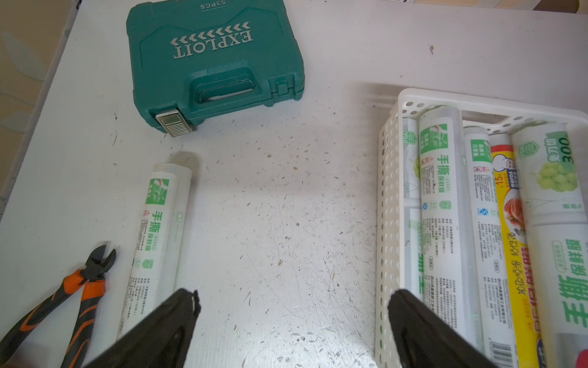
**Question:** How far from the camera would you say pixel (x=217, y=95) is?
**Answer:** 31.8 cm

**Question:** delta depth pixel (x=349, y=224) vs pixel (x=454, y=258)?
**Answer:** 8.6 cm

**Question:** How far is pixel (x=182, y=134) from where the picture was taken?
**Answer:** 31.3 cm

**Question:** How far from the camera would you say pixel (x=284, y=179) is?
**Answer:** 31.5 cm

